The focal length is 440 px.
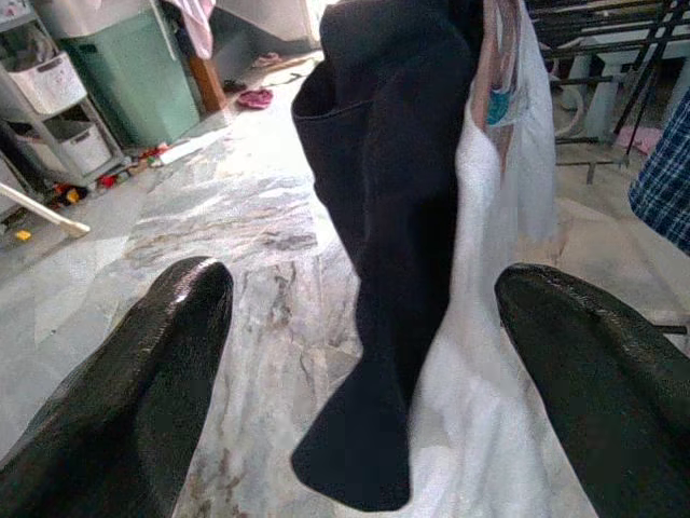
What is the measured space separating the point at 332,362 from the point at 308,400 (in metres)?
0.104

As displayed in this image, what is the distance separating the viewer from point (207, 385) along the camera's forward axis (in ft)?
0.282

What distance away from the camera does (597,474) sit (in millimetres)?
71

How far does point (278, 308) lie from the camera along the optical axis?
1.154 meters

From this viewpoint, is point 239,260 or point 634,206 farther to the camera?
point 239,260

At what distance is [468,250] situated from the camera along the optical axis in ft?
0.491

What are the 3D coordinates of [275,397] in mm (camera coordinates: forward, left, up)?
(963, 162, -310)

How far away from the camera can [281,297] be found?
118.1cm

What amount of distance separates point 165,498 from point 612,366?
73 millimetres

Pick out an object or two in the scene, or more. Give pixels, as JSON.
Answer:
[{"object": "black garment", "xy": [400, 217]}]

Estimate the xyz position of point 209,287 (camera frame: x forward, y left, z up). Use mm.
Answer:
(86, 28, -6)

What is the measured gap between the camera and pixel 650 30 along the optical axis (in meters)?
1.100

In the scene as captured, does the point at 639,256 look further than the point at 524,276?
Yes

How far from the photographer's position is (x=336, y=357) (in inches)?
39.80

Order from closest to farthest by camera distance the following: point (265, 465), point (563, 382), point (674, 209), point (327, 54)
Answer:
point (563, 382) → point (327, 54) → point (674, 209) → point (265, 465)

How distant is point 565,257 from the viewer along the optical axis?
1114 millimetres

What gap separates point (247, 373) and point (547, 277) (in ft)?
3.314

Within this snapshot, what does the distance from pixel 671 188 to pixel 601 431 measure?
2.048 ft
